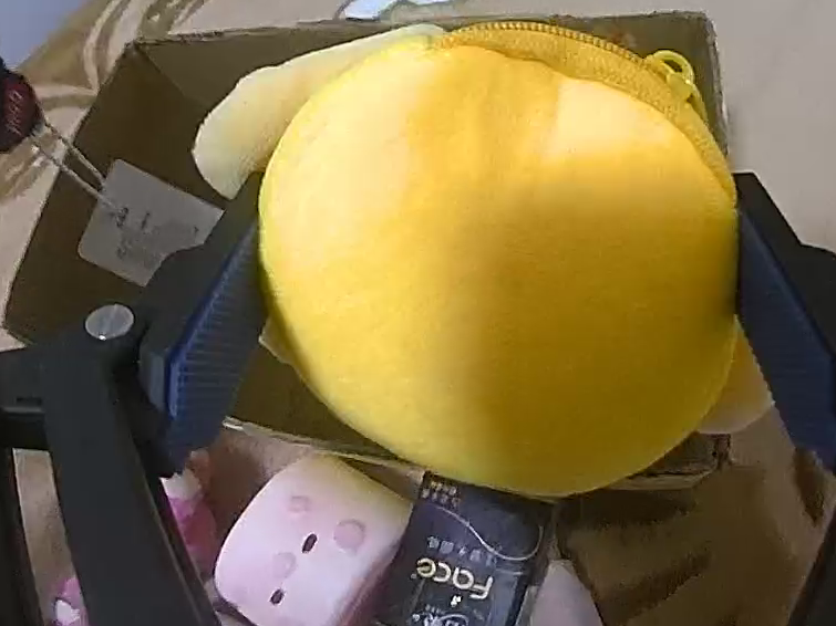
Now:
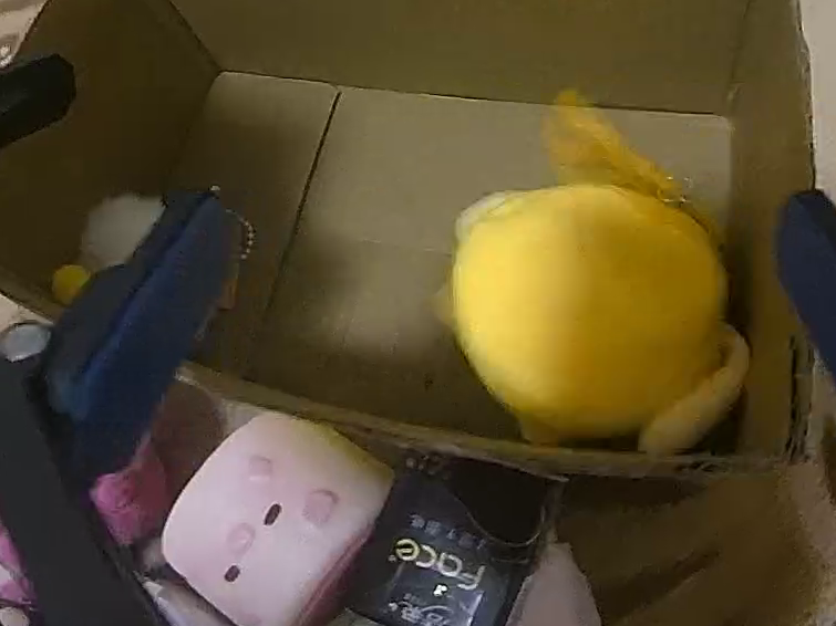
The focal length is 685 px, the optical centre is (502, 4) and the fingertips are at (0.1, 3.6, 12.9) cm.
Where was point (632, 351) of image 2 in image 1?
[605, 375]
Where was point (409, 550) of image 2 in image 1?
[427, 567]
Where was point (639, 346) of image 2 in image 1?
[611, 371]
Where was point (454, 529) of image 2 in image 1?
[465, 547]
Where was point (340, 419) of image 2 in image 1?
[364, 456]
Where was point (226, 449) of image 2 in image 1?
[267, 492]
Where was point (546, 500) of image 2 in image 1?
[545, 519]
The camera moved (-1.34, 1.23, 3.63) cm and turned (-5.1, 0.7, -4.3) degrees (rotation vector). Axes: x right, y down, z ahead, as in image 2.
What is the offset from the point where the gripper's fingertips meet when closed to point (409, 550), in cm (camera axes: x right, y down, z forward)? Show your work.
Match in image 1: (427, 567)
Lens distortion: too large to triangulate
Depth by eye ≈ 14.7 cm
Right of the camera ≈ -2.6 cm
Down from the camera ≈ 15.5 cm
Offset = (right, down, depth) − fingertips = (-2.6, 15.5, 14.7) − (0.1, 3.6, 12.9) = (-2.7, 11.9, 1.8) cm
Would closing now pinch that exact spot? no
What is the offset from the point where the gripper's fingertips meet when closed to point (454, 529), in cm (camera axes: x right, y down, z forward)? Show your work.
Match in image 1: (465, 547)
Lens distortion: too large to triangulate
Depth by eye ≈ 15.0 cm
Right of the camera ≈ -1.3 cm
Down from the camera ≈ 14.7 cm
Offset = (right, down, depth) − fingertips = (-1.3, 14.7, 15.0) − (0.1, 3.6, 12.9) = (-1.4, 11.1, 2.1) cm
Would closing now pinch that exact spot? no
